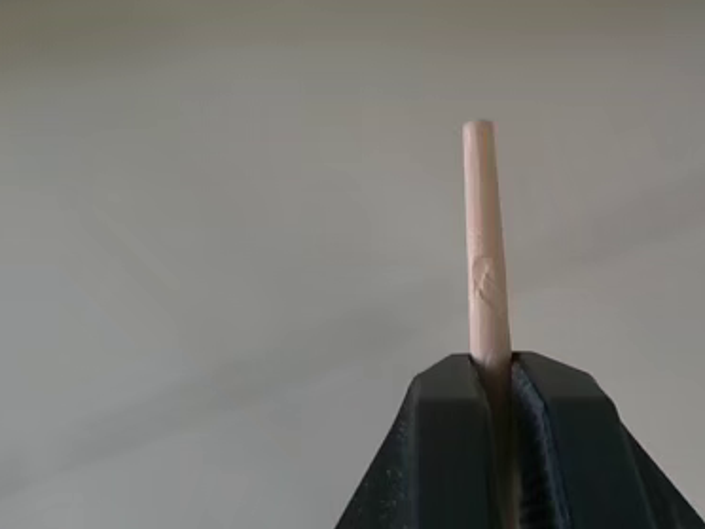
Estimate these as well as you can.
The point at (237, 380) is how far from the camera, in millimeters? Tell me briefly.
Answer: From where the picture was taken, the point at (237, 380) is about 186 millimeters away.
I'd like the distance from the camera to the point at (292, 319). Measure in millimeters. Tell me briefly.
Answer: The point at (292, 319) sits 195 millimeters from the camera.
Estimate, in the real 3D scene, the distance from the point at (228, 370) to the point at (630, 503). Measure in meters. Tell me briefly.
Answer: The point at (228, 370) and the point at (630, 503) sit about 0.137 meters from each other.
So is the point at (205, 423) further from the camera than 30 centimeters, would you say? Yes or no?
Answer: no
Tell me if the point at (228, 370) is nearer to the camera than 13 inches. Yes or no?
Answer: yes
